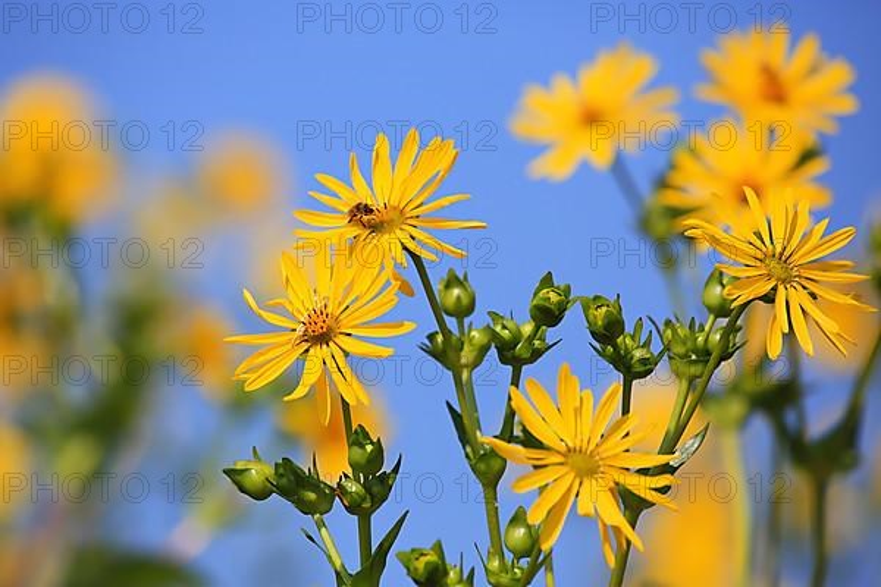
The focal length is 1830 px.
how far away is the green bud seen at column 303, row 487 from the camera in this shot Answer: 66.3 cm.
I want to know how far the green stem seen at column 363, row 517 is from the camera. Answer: 66.0 cm.
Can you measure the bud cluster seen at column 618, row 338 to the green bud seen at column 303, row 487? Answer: 13.0 cm.
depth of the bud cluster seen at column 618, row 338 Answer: 68.4 cm.
